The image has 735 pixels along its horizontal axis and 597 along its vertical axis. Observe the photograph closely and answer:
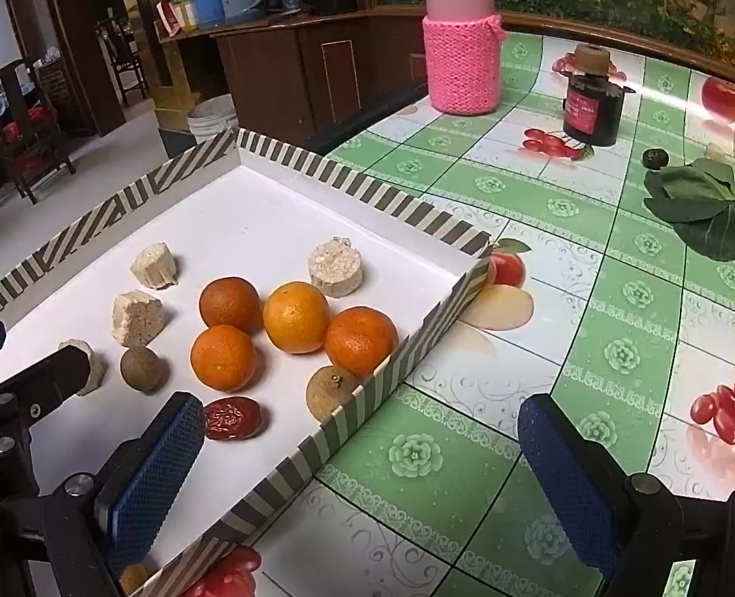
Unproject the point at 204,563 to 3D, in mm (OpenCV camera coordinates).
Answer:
(-59, 99, 124)

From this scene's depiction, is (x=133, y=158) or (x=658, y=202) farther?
(x=133, y=158)

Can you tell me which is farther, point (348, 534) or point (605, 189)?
point (605, 189)

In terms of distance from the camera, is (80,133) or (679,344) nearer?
(679,344)

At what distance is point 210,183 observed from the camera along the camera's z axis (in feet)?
1.004

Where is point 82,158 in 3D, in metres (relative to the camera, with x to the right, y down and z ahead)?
(-2.179, -1.046, 2.538)

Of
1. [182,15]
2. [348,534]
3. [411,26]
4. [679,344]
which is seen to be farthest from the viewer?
[182,15]

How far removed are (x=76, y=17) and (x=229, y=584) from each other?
387.1 cm

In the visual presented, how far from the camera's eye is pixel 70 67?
94.34 inches

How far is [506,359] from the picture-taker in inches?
7.64

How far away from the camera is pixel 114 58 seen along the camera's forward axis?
3240mm

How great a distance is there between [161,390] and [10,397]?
9.5 cm

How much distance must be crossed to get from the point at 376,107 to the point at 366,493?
370mm

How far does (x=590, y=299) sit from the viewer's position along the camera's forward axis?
212mm

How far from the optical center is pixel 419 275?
23.2cm

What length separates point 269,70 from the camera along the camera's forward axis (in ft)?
4.272

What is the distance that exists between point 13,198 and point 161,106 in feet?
5.659

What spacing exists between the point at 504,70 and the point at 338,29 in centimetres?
95.1

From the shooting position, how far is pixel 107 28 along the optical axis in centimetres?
297.0

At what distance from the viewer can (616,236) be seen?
9.63 inches

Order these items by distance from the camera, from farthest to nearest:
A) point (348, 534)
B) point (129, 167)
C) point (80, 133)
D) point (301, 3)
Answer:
1. point (80, 133)
2. point (129, 167)
3. point (301, 3)
4. point (348, 534)

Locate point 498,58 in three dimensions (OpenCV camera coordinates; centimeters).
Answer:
(13.3, -23.7, 35.5)

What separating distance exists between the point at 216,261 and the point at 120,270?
2.87 inches
